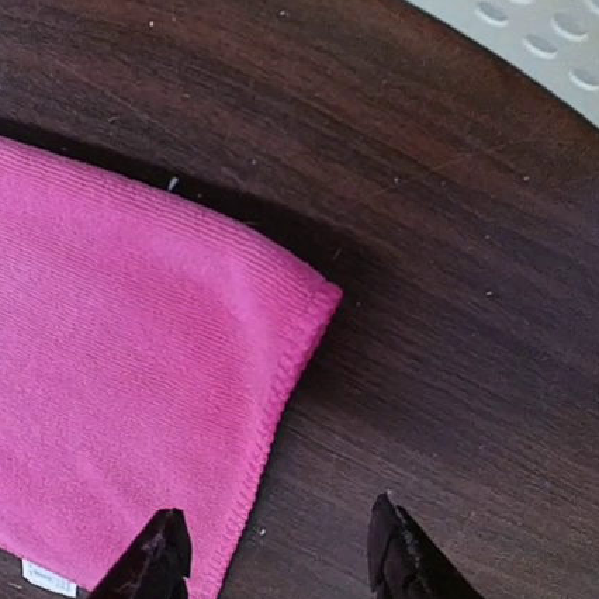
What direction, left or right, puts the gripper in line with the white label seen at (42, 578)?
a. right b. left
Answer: b. left
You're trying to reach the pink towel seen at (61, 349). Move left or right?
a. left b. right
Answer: a. left
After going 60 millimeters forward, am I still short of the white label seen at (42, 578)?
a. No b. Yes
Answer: a. No
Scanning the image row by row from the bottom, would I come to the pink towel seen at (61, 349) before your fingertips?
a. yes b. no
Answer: b. no
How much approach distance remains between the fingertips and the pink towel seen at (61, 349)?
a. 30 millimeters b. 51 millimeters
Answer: b. 51 millimeters
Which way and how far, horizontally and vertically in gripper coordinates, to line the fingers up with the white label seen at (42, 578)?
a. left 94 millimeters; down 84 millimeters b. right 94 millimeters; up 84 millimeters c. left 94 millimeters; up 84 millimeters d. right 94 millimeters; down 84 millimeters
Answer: a. left 94 millimeters; down 84 millimeters
